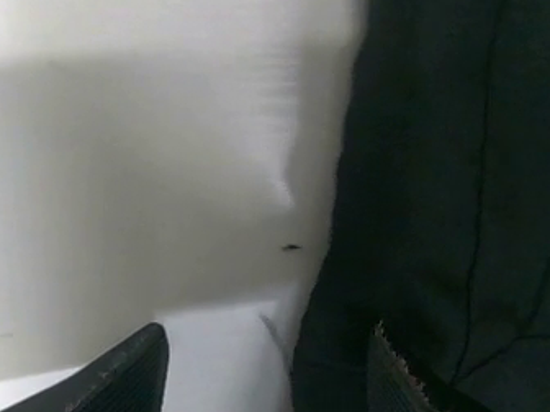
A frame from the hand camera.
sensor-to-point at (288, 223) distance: 147 millimeters
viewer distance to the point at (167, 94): 128 millimeters
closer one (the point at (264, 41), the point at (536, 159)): the point at (264, 41)
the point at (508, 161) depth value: 151 millimeters
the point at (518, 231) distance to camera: 162 millimeters
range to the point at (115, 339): 145 millimeters
